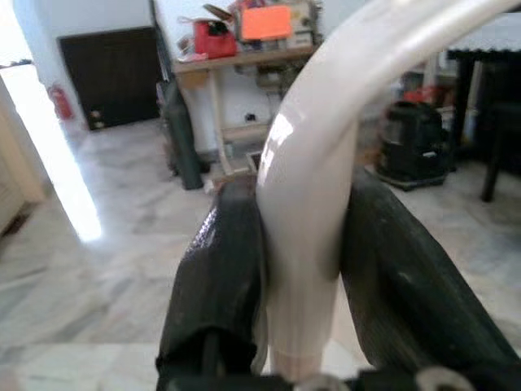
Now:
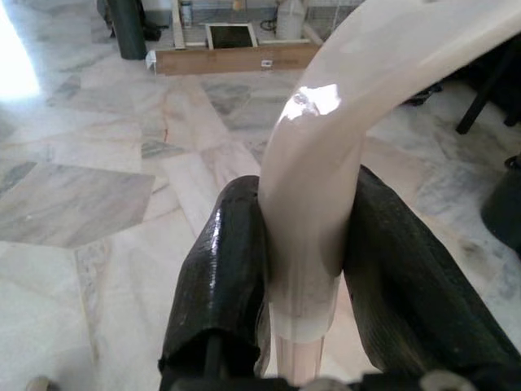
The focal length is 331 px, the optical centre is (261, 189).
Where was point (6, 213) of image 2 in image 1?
[117, 322]
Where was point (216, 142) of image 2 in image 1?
hidden
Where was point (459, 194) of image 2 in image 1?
[503, 253]
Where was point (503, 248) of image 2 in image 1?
out of view
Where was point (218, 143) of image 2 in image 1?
hidden
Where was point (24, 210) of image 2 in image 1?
[131, 317]
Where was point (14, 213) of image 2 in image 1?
[123, 321]
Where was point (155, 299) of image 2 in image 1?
hidden
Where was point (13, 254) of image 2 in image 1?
[128, 354]
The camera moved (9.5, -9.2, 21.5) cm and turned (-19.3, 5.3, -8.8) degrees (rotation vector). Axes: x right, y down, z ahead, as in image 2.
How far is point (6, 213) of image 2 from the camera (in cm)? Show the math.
In image 1: (117, 322)
Lens distortion: small
With the camera's turn undone = (117, 322) rotated by (19.3, -5.3, 8.8) degrees = (79, 183)
Shift in x = 79 - 6 = 73 px
Pixels from centre = 79 - 261 = -182 px
Depth = (focal length × move right - pixels from centre × move ahead) / shift = (331 × 9.5 - (-182) × 21.5) / 73 = (3144.5 - (-3913)) / 73 = 7057.5 / 73 = 96.7 cm
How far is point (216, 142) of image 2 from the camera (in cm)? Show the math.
In image 1: hidden, so can't triangulate
Estimated depth ≈ 124.1 cm
